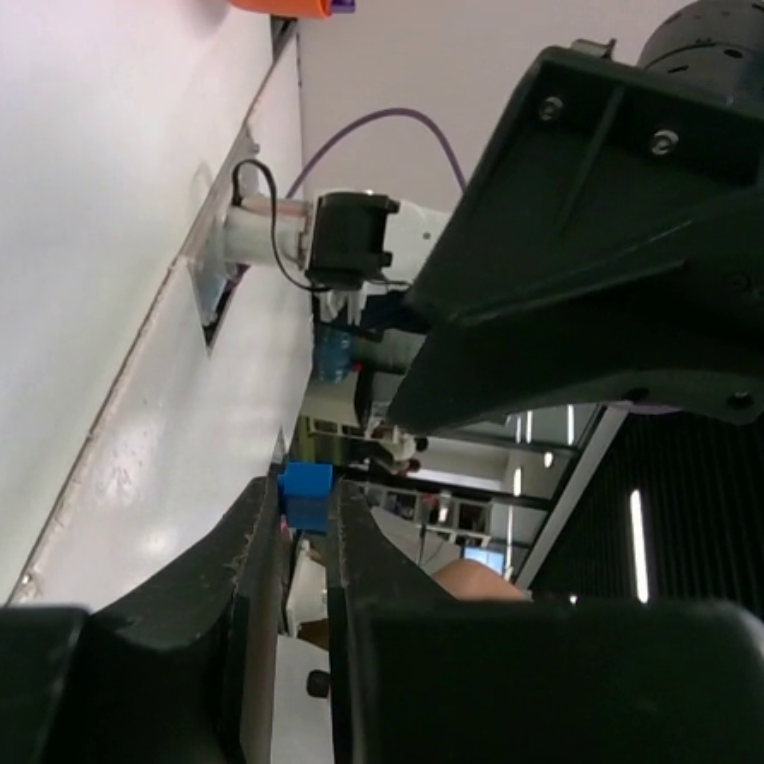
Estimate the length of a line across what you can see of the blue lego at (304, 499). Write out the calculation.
True size ≈ 1.4 cm
Endpoints: (301, 531), (308, 462)
Apparent size = √((308 - 301)² + (531 - 462)²) = 69 px
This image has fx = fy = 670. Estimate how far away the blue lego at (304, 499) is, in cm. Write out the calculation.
Depth = focal length × true size / apparent size = 670 × 1.4 / 69 = 13.6 cm
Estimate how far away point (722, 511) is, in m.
3.519
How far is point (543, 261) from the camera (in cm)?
15.4
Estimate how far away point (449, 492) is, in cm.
563.2
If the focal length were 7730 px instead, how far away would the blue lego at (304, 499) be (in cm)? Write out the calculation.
Depth = focal length × true size / apparent size = 7730 × 1.4 / 69 = 156.8 cm
